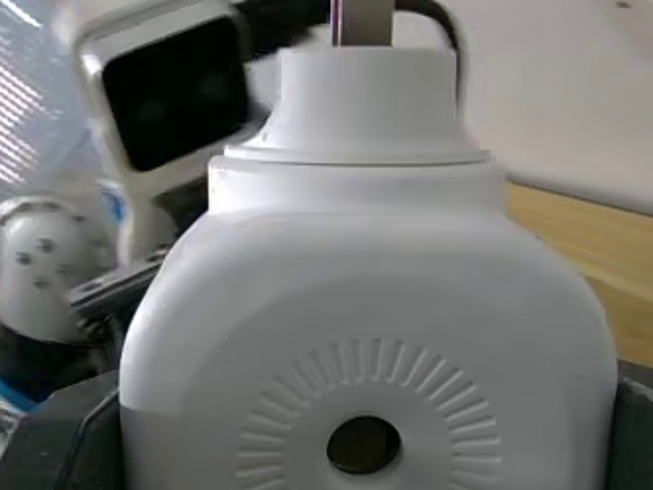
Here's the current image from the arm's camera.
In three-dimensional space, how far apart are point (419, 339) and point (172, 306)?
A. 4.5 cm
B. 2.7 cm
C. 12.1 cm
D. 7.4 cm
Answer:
B
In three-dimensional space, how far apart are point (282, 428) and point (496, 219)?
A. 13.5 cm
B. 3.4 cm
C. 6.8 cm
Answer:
B
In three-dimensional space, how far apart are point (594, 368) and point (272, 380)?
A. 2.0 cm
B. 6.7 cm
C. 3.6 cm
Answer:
C
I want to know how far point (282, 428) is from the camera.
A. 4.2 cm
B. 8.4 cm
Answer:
B
